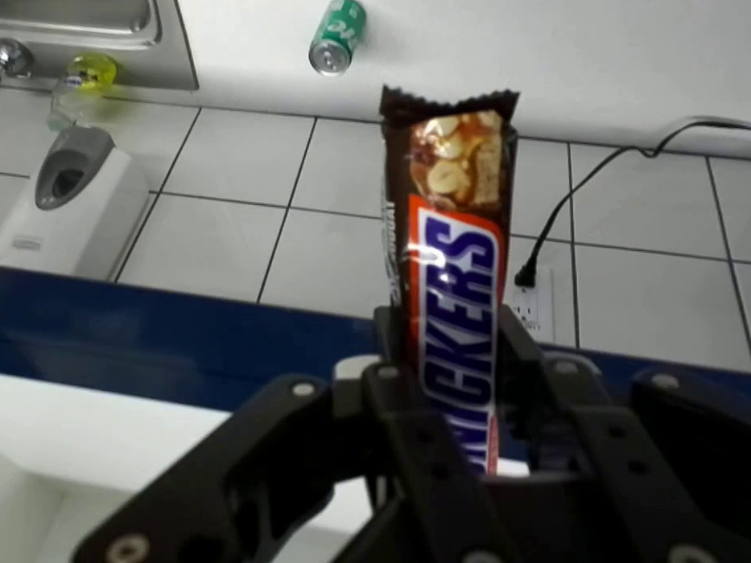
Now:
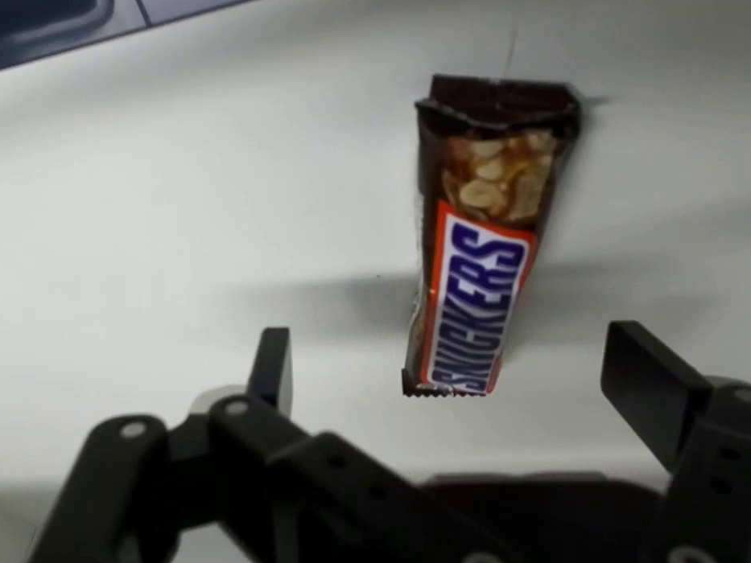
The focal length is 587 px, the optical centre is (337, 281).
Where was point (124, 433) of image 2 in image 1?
on the gripper
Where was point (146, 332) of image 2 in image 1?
hidden
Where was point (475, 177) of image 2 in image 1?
moved
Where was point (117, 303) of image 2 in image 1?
hidden
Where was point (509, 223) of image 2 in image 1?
moved
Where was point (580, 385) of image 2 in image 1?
hidden
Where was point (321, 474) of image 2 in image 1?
on the gripper
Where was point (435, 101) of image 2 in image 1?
moved
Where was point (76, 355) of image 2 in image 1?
hidden
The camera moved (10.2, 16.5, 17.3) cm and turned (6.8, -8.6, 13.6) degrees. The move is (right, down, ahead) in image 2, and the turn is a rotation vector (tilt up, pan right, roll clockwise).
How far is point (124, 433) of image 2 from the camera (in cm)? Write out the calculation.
Match in image 1: it moves with the camera, so can't triangulate
Depth: about 10.6 cm
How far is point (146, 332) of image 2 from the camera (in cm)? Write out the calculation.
Match in image 1: hidden, so can't triangulate
Depth: about 22.0 cm
